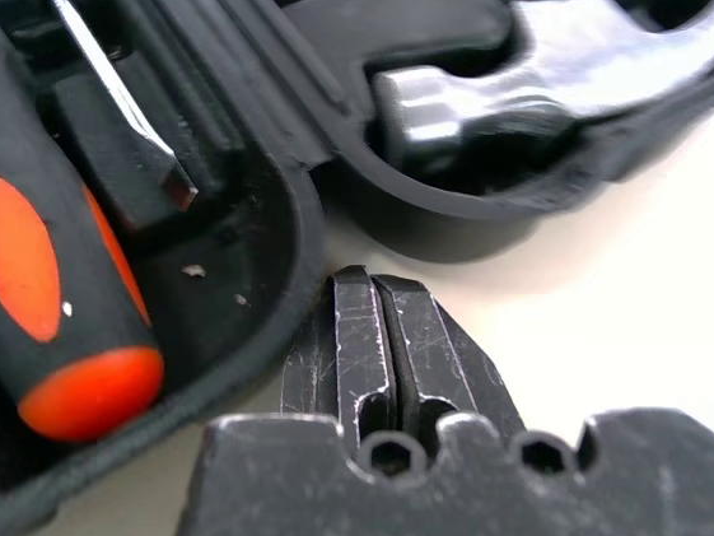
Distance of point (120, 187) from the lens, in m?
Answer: approximately 0.090 meters
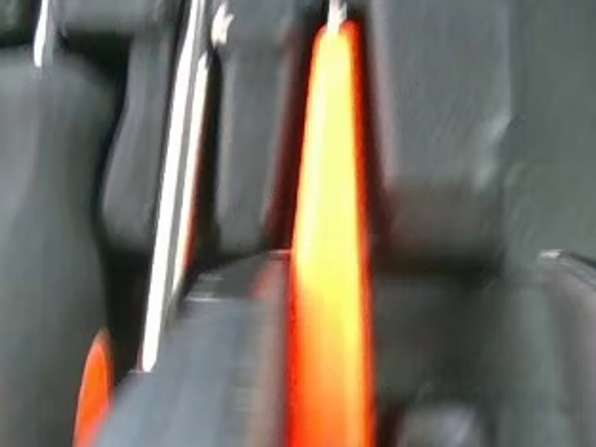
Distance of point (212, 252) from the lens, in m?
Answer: approximately 0.104 meters
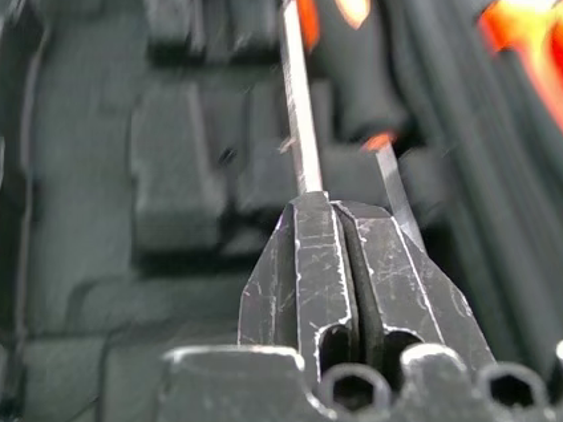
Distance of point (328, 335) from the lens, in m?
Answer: approximately 0.062 meters
